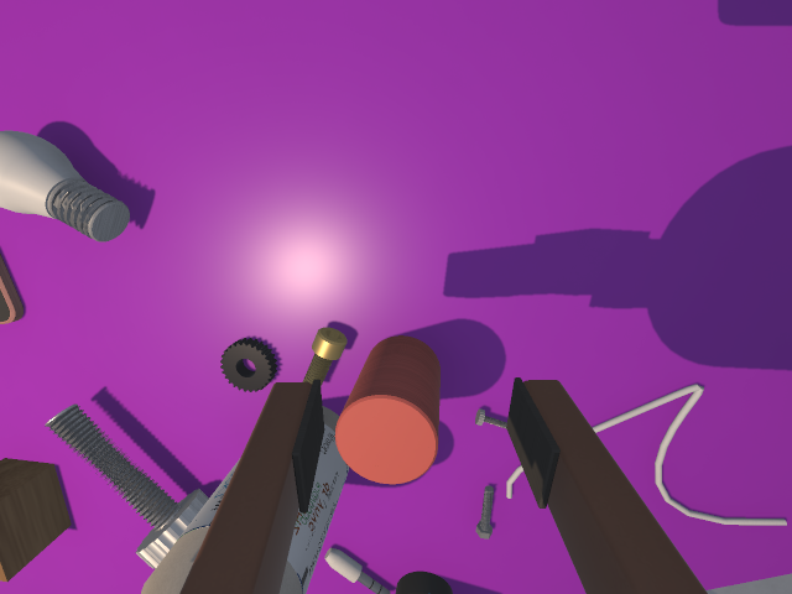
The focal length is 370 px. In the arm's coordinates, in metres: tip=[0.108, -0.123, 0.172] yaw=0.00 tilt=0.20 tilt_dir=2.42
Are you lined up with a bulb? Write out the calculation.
Bulb: at (55, 188)
Going straight down, the gripper lands at: (429, 311)
Error right in the image ~ -0.194 m
Error up in the image ~ 0.069 m
Image right, in the arm's axes = (cos(yaw), sin(yaw)) = (cos(0.00), sin(0.00)) = (1.000, 0.000)
Image up, in the arm's axes = (-sin(yaw), cos(yaw)) = (0.000, 1.000)
Move = error right * image right + error up * image up = -0.194 * (1.000, 0.000) + 0.069 * (0.000, 1.000) = (-0.194, 0.069) m
Goal = tip + move = (0.108, -0.123) + (-0.194, 0.069) = (-0.086, -0.054) m
Distance to move = sqrt((-0.194)**2 + 0.069**2) = 0.206 m
Lined up (within 0.02 m)? 0.206 >= 0.02, so no
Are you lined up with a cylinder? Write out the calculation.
Cylinder: at (392, 412)
Going straight down, the gripper lands at: (429, 311)
Error right in the image ~ -0.012 m
Error up in the image ~ -0.023 m
Image right, in the arm's axes = (cos(yaw), sin(yaw)) = (cos(0.00), sin(0.00)) = (1.000, 0.000)
Image up, in the arm's axes = (-sin(yaw), cos(yaw)) = (0.000, 1.000)
Move = error right * image right + error up * image up = -0.012 * (1.000, 0.000) + (-0.023) * (0.000, 1.000) = (-0.012, -0.023) m
Goal = tip + move = (0.108, -0.123) + (-0.012, -0.023) = (0.096, -0.146) m
Distance to move = sqrt((-0.012)**2 + (-0.023)**2) = 0.026 m
Lined up (within 0.02 m)? 0.026 >= 0.02, so no
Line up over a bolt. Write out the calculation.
Bolt: at (324, 353)
Going straight down, the gripper lands at: (429, 311)
Error right in the image ~ -0.059 m
Error up in the image ~ -0.022 m
Image right, in the arm's axes = (cos(yaw), sin(yaw)) = (cos(0.00), sin(0.00)) = (1.000, 0.000)
Image up, in the arm's axes = (-sin(yaw), cos(yaw)) = (0.000, 1.000)
Move = error right * image right + error up * image up = -0.059 * (1.000, 0.000) + (-0.022) * (0.000, 1.000) = (-0.059, -0.022) m
Goal = tip + move = (0.108, -0.123) + (-0.059, -0.022) = (0.049, -0.145) m
Distance to move = sqrt((-0.059)**2 + (-0.022)**2) = 0.063 m
Lined up before moving (within 0.02 m)? 0.063 >= 0.02, so no
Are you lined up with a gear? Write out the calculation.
Gear: at (241, 371)
Going straight down, the gripper lands at: (429, 311)
Error right in the image ~ -0.119 m
Error up in the image ~ -0.044 m
Image right, in the arm's axes = (cos(yaw), sin(yaw)) = (cos(0.00), sin(0.00)) = (1.000, 0.000)
Image up, in the arm's axes = (-sin(yaw), cos(yaw)) = (0.000, 1.000)
Move = error right * image right + error up * image up = -0.119 * (1.000, 0.000) + (-0.044) * (0.000, 1.000) = (-0.119, -0.044) m
Goal = tip + move = (0.108, -0.123) + (-0.119, -0.044) = (-0.011, -0.167) m
Distance to move = sqrt((-0.119)**2 + (-0.044)**2) = 0.127 m
Lined up (within 0.02 m)? 0.127 >= 0.02, so no
